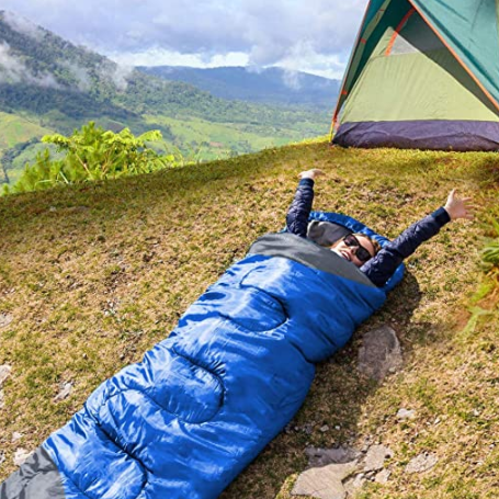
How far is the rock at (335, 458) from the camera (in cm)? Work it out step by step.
Opposite edges: (305, 455), (358, 455)
Actual size ≈ 36.6 cm
Apparent size = 358 − 305 = 53 px
Focal length ≈ 560 px
Depth = focal length × actual size / apparent size = 560 × 36.6 / 53 = 386.7 cm
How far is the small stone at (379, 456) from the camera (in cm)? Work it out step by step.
Opposite edges: (364, 456), (391, 456)
Actual size ≈ 18.0 cm
Apparent size = 391 − 364 = 27 px
Depth = focal length × actual size / apparent size = 560 × 18.0 / 27 = 373.3 cm
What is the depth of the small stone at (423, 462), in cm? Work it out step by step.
Opposite edges: (406, 472), (436, 455)
Actual size ≈ 22.6 cm
Apparent size = √((436 − 406)² + (472 − 455)²) = 34 px
Depth = focal length × actual size / apparent size = 560 × 22.6 / 34 = 372.2 cm
